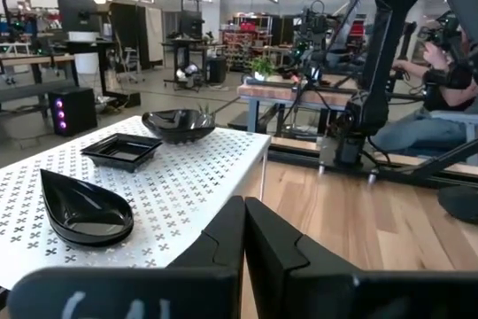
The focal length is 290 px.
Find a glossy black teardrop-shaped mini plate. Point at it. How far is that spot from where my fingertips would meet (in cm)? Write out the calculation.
Where the fingertips would meet: pixel (248, 212), depth ≈ 11.0 cm
Glossy black teardrop-shaped mini plate: pixel (90, 213), depth ≈ 20.9 cm
Ahead = object depth − fingertip depth = 20.9 − 11.0 = 9.9 cm
Right of the fingertips ≈ -10.6 cm
Down from the fingertips ≈ 1.9 cm
Straight-line distance = √(ahead² + right² + down²) = √(9.9² + (-10.6)² + 1.9²) = 14.6 cm
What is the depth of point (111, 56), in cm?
432.4
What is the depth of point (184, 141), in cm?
37.8
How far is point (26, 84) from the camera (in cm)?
340.0
